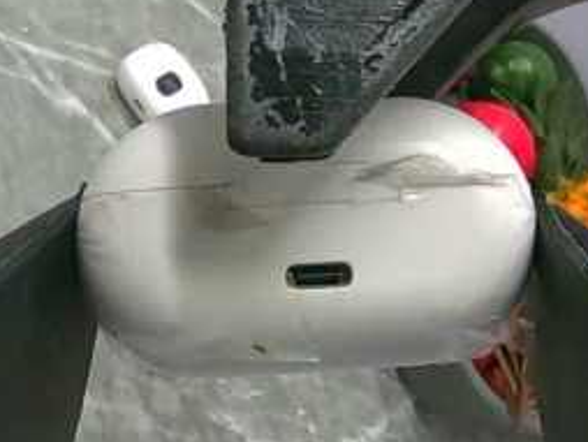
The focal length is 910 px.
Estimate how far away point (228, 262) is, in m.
0.123
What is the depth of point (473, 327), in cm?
12.7
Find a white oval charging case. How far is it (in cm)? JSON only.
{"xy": [378, 255], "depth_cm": 12.4}
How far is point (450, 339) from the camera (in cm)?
12.7
